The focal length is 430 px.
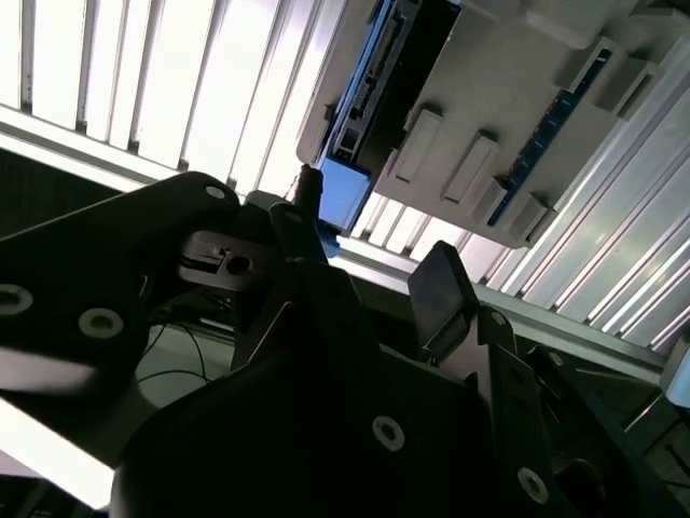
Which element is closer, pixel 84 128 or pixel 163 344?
pixel 84 128

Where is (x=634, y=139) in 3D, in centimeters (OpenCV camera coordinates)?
(22.0, -8.8, 31.9)

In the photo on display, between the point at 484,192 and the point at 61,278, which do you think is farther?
the point at 484,192

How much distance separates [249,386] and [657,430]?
1.877 m

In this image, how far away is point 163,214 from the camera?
0.297 feet

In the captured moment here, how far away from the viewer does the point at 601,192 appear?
34.1 centimetres

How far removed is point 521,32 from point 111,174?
32.2 centimetres

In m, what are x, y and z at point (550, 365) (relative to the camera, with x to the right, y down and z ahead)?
(0.054, 0.028, 0.111)

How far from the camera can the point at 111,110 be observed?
0.319 metres

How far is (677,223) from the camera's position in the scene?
35.4 cm

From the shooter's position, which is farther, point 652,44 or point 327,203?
point 652,44

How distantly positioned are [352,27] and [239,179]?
0.467 feet

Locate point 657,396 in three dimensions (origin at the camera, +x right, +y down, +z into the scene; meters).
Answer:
(1.066, 0.475, 1.434)

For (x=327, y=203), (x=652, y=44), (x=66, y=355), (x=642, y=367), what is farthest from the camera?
(x=642, y=367)

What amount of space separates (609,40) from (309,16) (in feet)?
0.624

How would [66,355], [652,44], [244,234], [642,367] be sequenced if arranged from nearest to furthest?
[66,355]
[244,234]
[652,44]
[642,367]

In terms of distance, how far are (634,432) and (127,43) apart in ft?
6.025

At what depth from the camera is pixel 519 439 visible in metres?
0.075

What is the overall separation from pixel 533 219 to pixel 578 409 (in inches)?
9.81

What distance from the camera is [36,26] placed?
28.9 centimetres

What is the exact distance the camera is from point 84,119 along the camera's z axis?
12.71 inches

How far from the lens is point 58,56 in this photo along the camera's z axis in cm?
29.9

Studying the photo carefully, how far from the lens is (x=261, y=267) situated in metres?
0.104
